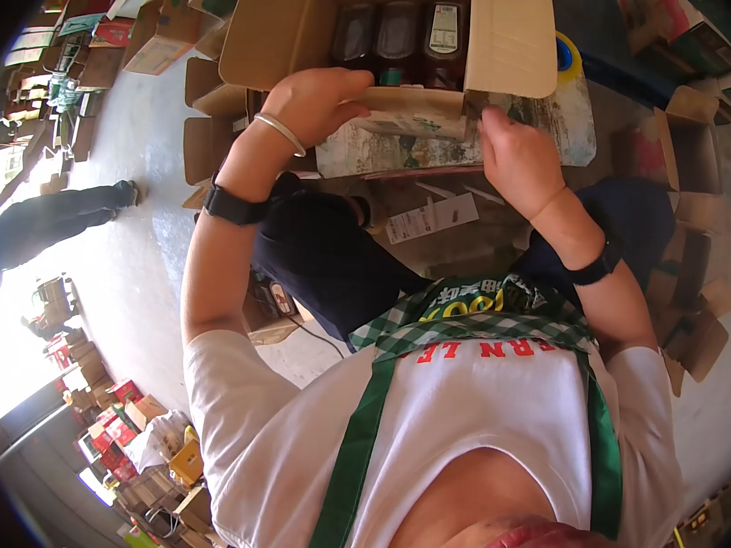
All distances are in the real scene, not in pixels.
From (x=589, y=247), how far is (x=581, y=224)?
2.4 centimetres

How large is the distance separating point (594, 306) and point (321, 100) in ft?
1.09

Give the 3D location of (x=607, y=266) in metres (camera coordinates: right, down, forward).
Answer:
(0.227, -0.007, 0.193)

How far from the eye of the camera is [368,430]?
18.1cm

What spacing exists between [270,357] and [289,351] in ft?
0.52

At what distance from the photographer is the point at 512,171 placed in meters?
0.21

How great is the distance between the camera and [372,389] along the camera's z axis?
0.721ft

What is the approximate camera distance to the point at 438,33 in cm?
22.9

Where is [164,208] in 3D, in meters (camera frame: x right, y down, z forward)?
(-1.041, -0.327, 1.151)

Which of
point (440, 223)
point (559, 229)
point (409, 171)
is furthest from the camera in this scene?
point (440, 223)

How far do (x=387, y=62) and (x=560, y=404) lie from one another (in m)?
0.40

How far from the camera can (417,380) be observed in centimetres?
21.4

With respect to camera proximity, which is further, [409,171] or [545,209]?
[409,171]

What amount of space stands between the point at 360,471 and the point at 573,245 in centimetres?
25.9

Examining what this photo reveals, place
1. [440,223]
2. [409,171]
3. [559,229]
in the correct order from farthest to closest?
1. [440,223]
2. [409,171]
3. [559,229]

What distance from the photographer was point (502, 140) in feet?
0.66

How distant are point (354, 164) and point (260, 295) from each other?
1.397 ft

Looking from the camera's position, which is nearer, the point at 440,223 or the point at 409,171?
the point at 409,171

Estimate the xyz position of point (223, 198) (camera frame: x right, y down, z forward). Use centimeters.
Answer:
(-12.4, -6.4, 21.7)

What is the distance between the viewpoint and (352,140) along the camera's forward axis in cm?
53.1

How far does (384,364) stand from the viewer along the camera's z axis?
0.24 m

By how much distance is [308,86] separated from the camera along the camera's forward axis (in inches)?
7.90
